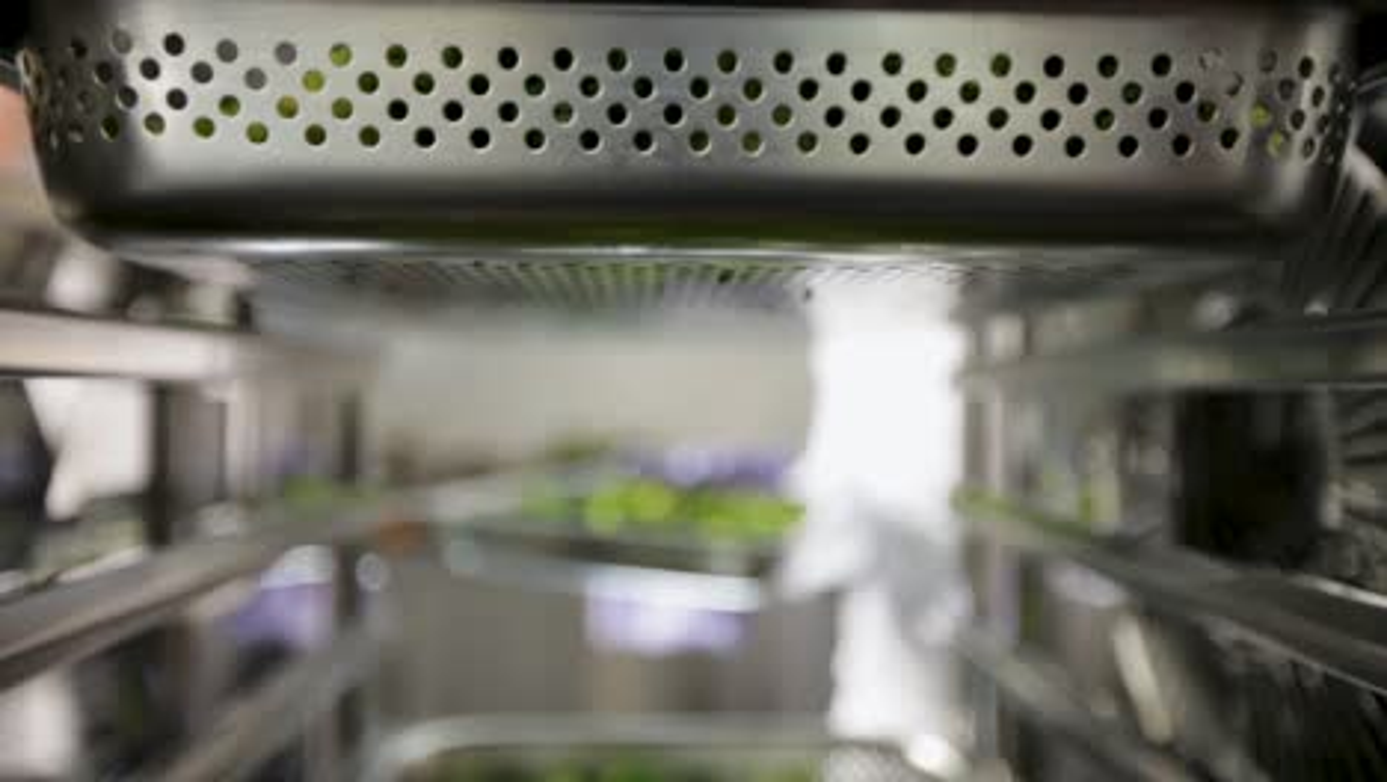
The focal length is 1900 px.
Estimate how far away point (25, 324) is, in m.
1.217
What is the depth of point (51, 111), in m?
1.180
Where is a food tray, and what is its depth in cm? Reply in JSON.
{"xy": [585, 555], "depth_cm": 222.5}
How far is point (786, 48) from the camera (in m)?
1.175
